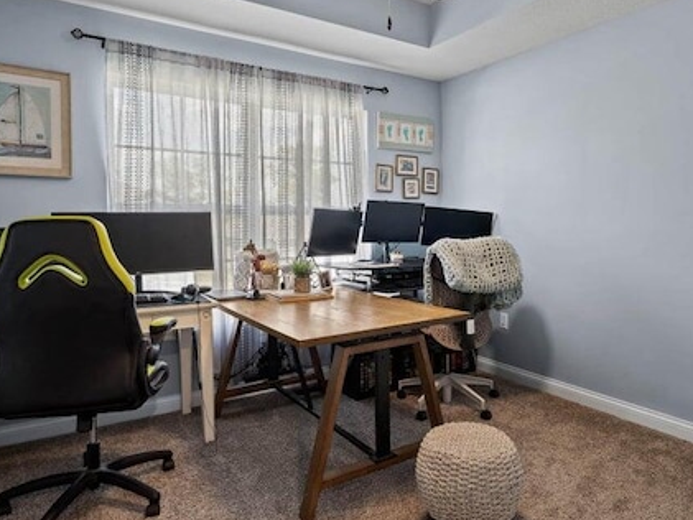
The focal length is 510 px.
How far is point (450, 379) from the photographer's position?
3325 mm

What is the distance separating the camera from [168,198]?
3.29 meters

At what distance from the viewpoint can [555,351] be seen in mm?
3470

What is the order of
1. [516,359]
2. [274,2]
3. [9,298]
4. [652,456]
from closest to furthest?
[9,298], [652,456], [274,2], [516,359]

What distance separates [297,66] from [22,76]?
1.66 meters

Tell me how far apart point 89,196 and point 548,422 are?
9.88 ft

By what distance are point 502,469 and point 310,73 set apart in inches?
118

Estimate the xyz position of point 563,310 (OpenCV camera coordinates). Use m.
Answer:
(1.51, 0.35, 3.40)

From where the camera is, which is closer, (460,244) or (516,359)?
(460,244)

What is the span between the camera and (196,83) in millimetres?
3325

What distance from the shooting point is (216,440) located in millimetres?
2903

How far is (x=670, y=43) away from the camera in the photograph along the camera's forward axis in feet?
8.63

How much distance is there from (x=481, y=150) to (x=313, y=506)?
2.94 m

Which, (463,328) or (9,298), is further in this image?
(463,328)

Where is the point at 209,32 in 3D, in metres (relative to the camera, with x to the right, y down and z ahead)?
(-0.88, -1.50, 3.34)

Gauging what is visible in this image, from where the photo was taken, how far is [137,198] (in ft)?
10.5

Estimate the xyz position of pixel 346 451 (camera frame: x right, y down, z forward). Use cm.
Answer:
(1, 97, 269)

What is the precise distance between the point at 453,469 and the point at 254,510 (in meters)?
0.89

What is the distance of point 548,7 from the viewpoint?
2777 mm

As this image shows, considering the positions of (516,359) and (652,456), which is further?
(516,359)

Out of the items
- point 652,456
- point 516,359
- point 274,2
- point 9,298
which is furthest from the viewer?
point 516,359

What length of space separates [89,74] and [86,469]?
6.94 feet

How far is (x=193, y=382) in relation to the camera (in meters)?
3.40
